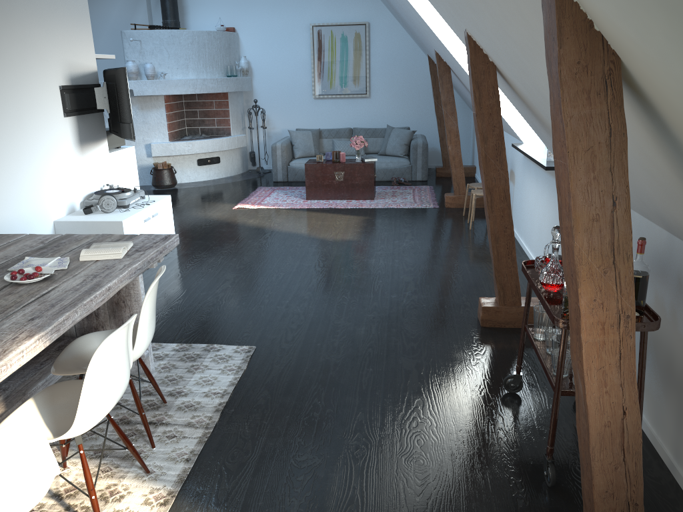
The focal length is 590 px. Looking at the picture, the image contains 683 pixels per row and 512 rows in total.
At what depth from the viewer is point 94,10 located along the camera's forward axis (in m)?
9.91

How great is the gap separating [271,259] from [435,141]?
556 cm

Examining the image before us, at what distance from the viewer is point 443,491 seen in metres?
2.41

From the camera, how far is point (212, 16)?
9.92 metres

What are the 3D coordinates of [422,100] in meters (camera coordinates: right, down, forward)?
(1.37, -2.63, 9.98)

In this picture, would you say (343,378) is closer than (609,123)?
No

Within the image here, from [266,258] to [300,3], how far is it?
5.93 metres

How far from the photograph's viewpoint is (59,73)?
198 inches

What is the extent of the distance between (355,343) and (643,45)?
2.74 metres

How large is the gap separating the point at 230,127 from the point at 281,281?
5.72 m

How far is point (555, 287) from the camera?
8.29ft

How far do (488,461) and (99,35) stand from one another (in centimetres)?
996

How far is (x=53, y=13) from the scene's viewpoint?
495 centimetres

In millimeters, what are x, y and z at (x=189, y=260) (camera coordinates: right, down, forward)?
(-1414, 40, 5512)

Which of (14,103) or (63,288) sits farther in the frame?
(14,103)

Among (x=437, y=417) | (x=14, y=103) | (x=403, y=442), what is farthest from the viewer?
(x=14, y=103)

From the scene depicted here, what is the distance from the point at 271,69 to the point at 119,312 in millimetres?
7636

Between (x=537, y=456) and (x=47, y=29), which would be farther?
(x=47, y=29)

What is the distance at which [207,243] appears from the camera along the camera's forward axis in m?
6.04

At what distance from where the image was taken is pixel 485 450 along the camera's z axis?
8.75 feet

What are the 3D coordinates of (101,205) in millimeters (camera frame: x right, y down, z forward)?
(-2084, -436, 5126)

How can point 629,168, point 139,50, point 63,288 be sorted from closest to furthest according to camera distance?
point 629,168 < point 63,288 < point 139,50

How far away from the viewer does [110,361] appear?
2.13 metres
